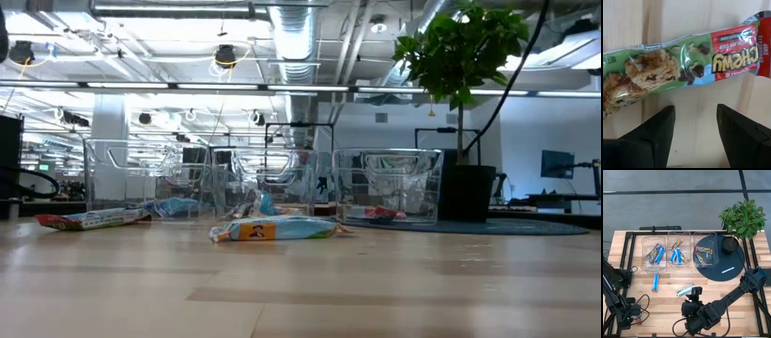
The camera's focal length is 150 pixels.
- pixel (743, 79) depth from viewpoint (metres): 0.107
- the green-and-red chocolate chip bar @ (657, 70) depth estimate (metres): 0.082
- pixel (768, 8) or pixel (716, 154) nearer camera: pixel (768, 8)
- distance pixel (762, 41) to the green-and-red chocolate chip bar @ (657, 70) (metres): 0.063
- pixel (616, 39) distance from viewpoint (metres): 0.077
